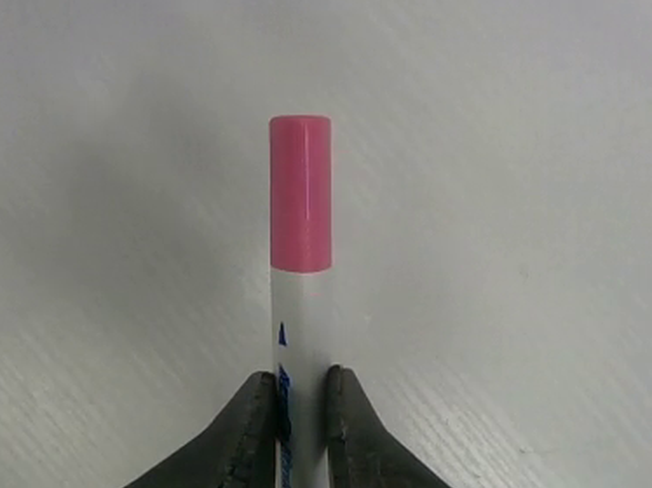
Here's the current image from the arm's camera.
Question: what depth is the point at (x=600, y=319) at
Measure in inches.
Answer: Roughly 8.6 inches from the viewpoint.

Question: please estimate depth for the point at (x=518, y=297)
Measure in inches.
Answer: I'd say 8.6 inches.

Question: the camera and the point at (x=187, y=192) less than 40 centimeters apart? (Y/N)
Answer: Y

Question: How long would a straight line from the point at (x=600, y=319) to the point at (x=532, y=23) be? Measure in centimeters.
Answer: I'd say 9.9 centimeters.

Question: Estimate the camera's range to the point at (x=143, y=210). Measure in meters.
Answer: 0.218 meters.

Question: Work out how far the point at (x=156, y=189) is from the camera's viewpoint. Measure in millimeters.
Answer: It's 219 millimeters away.

